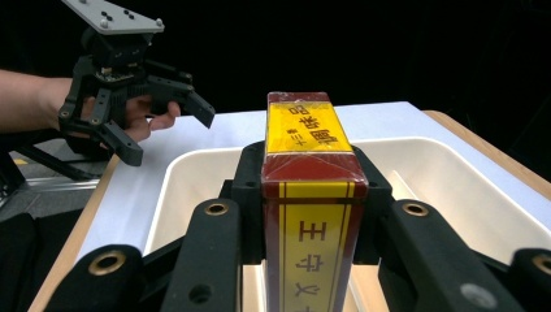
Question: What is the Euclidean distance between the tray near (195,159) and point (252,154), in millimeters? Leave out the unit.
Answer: 143

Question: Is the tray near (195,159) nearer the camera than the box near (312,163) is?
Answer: No

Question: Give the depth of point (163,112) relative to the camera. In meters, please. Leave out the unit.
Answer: 0.332

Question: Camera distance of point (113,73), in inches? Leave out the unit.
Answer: 10.7

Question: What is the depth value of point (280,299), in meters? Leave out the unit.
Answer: 0.094

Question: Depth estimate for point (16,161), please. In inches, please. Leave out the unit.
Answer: 56.8

